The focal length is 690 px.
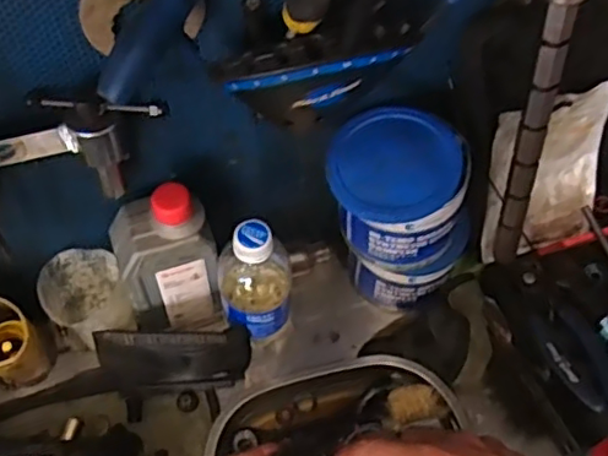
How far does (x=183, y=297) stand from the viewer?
0.595 meters

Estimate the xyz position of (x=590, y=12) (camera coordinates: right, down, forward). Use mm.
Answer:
(212, -159, 524)

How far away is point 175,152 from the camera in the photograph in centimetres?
54.5

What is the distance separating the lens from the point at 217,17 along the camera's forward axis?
1.477ft

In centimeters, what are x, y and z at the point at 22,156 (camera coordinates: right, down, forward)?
(-19.0, -4.8, 46.1)

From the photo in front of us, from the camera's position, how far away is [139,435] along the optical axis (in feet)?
1.955

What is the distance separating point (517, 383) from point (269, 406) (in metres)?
0.222

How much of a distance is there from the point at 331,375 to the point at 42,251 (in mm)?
276

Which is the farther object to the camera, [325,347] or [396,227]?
[325,347]

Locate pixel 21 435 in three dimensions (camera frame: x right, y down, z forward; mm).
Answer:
(-249, 183, 594)

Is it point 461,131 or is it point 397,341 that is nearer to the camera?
point 461,131

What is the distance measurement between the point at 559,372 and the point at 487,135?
8.05 inches

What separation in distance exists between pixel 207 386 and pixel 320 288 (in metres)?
0.152

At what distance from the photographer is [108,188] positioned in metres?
0.517

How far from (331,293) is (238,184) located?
0.535 ft

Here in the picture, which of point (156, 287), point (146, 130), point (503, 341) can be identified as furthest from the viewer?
point (503, 341)

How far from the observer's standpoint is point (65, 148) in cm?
46.4

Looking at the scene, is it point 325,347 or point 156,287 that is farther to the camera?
point 325,347

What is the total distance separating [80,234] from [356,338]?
0.886ft

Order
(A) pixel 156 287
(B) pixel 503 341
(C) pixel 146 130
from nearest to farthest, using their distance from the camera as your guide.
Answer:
(C) pixel 146 130 < (A) pixel 156 287 < (B) pixel 503 341

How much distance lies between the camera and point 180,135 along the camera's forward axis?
533 millimetres

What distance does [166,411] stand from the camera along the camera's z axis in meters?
0.605

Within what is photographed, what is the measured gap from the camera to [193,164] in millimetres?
565
